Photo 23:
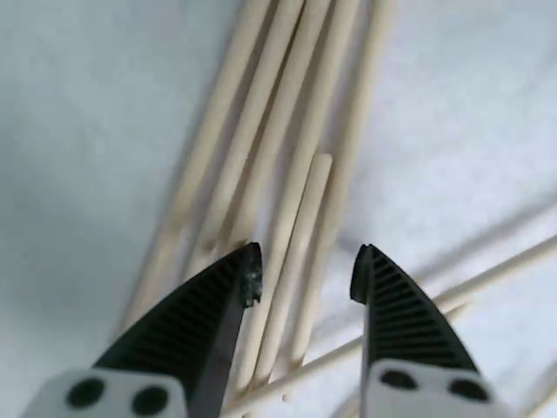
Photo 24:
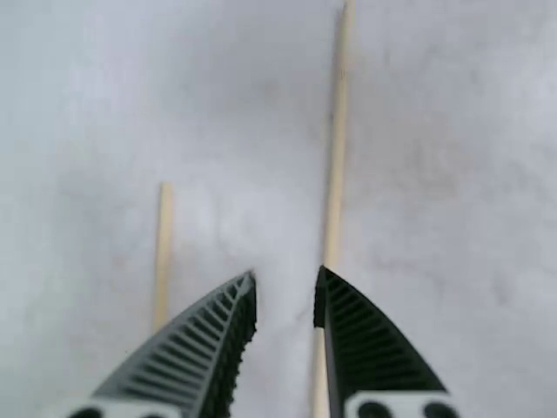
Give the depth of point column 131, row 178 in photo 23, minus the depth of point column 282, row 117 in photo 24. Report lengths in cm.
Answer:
-4
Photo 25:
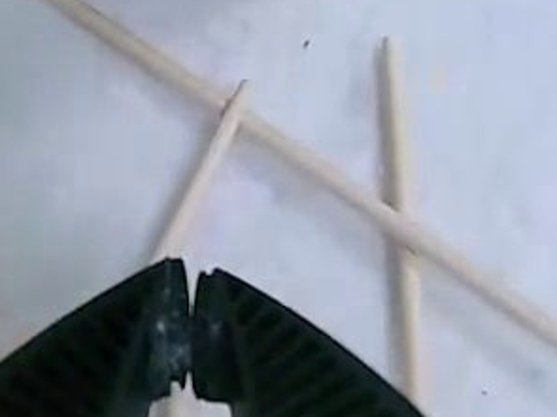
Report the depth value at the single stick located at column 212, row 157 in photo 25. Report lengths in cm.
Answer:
23
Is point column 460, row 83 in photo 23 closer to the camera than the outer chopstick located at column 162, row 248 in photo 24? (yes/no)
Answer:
Yes
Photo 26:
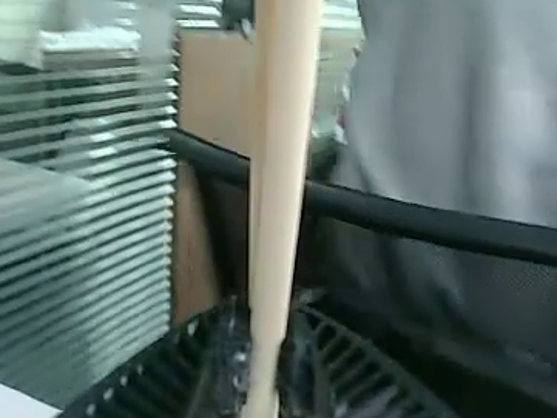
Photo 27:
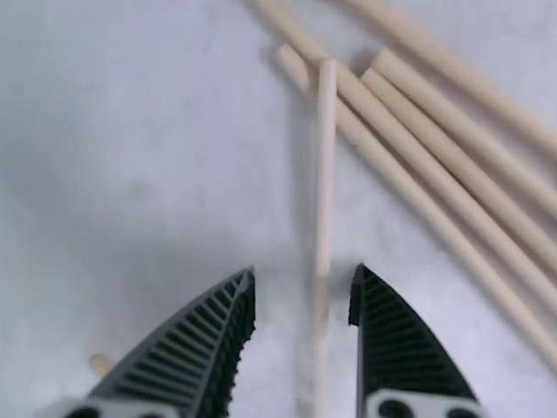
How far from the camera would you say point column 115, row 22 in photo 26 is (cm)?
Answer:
103
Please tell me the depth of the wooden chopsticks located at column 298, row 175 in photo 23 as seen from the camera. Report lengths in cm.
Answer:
13
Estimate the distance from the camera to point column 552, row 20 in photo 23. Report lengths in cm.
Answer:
11
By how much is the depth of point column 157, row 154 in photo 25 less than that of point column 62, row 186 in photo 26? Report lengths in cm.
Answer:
78
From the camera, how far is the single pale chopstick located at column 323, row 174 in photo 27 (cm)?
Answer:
11
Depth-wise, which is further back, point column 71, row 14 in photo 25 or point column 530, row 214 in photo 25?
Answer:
point column 71, row 14 in photo 25
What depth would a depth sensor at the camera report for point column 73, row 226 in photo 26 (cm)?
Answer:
104
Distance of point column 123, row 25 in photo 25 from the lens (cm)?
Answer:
25
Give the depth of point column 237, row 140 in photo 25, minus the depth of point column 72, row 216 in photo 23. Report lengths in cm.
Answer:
10
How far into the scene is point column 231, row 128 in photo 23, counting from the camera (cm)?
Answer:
12
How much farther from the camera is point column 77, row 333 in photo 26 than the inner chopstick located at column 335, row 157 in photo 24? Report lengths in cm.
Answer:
91
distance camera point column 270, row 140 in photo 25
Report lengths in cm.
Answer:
23
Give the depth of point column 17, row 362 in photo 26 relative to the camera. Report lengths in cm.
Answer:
98
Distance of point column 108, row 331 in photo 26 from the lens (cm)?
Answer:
112
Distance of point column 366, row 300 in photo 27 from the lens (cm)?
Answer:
11
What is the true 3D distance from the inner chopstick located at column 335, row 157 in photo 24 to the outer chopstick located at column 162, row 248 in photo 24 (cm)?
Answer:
8
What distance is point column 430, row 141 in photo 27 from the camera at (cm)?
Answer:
11
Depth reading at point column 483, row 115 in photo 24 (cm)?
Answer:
15
